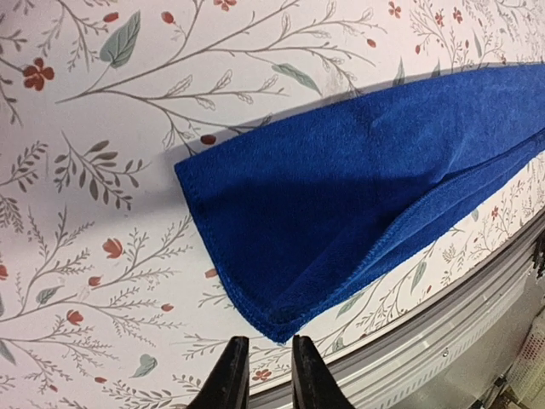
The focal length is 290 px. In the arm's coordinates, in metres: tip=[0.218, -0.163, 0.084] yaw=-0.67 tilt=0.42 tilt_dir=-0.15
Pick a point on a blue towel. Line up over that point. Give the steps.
Blue towel: pixel (309, 204)
Spot straight below the gripper: (221, 260)
Offset right in the image: about 0.055 m
Offset up in the image: about 0.028 m
Image right, in the arm's axes = (cos(yaw), sin(yaw)) = (cos(-0.67), sin(-0.67)) = (0.784, -0.621)
Image up, in the arm's axes = (-sin(yaw), cos(yaw)) = (0.621, 0.784)
Move = offset right * image right + offset up * image up = 0.055 * (0.784, -0.621) + 0.028 * (0.621, 0.784) = (0.061, -0.012) m
Target = tip + move = (0.218, -0.163) + (0.061, -0.012) = (0.279, -0.175) m
Length of the move = sqrt(0.061^2 + (-0.012)^2) = 0.062 m
Already lined up (within 0.02 m)? 0.062 >= 0.02, so no
